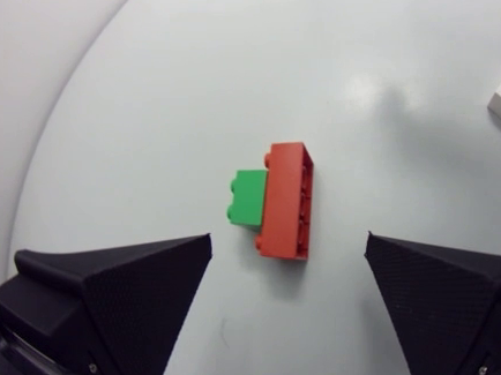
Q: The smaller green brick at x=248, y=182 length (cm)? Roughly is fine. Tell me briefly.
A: The physical length of the smaller green brick at x=248, y=182 comes to roughly 3 cm.
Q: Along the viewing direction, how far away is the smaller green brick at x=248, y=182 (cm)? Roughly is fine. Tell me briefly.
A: The depth of the smaller green brick at x=248, y=182 is 15 cm.
